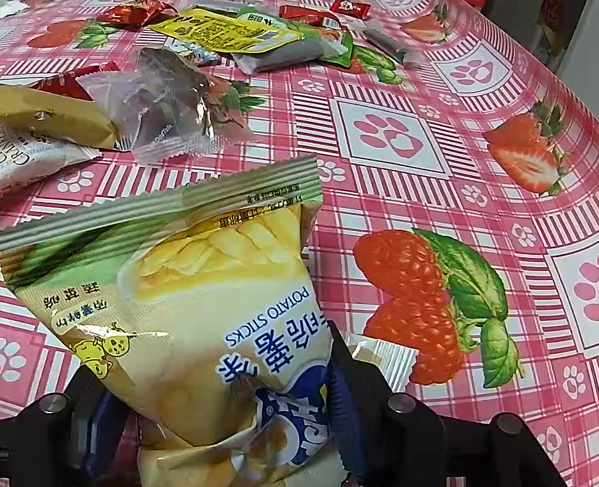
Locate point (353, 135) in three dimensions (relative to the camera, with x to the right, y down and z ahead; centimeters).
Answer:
(3.4, -6.6, 22.7)

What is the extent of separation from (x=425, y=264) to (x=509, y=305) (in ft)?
0.171

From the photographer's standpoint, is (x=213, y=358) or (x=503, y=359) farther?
(x=503, y=359)

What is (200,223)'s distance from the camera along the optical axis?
10.1 cm

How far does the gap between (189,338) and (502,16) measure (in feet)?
12.526

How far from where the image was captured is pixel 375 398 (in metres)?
0.083

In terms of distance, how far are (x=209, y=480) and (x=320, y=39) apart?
1.015ft

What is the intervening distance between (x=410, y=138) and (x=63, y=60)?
262 millimetres

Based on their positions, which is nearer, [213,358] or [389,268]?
[213,358]

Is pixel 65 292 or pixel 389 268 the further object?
pixel 389 268

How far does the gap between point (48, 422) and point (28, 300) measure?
3.0 cm

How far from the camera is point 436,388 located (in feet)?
0.444

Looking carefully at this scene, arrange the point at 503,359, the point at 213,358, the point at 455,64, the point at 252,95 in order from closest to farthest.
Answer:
the point at 213,358 → the point at 503,359 → the point at 252,95 → the point at 455,64

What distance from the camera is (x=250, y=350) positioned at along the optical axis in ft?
0.263

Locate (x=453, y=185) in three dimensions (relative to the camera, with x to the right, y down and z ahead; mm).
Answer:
(96, -34, 219)

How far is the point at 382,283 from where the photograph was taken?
160mm

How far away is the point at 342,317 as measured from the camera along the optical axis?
0.145 metres

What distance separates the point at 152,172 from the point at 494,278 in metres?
0.180

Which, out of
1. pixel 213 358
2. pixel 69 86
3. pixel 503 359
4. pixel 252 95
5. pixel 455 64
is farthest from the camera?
pixel 455 64

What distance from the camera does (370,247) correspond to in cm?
17.1

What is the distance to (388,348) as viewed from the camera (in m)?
0.135

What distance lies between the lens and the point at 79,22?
27.6cm

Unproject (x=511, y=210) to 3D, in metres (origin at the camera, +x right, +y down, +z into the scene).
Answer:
(0.138, -0.019, 0.218)
